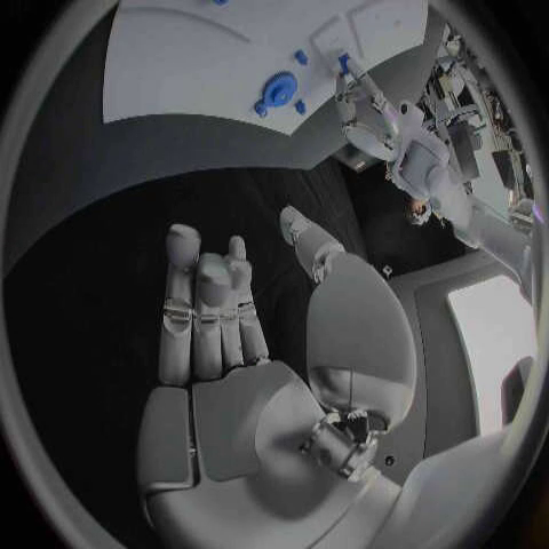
closer one? the spot at (304,146) / the spot at (265,137)
=> spot at (265,137)
Say how far the spot at (168,130) is from the spot at (304,146). In cm, please.
=> 47.0
Which of these is closer to the viewer: the spot at (168,130) or the spot at (188,156)?
=> spot at (168,130)
Next, the distance between the spot at (335,143) and the spot at (379,213). In cm, please.
=> 284.0
The spot at (335,143) vs the spot at (379,213): is the first one nearer the camera? Yes or no?
=> Yes.
What is the true 3D distance from the spot at (188,156) to the spot at (265,137)? In cm, please.
=> 19.4
Can you tell how far the spot at (284,134) is from the camera? In cm, please.
=> 34.5
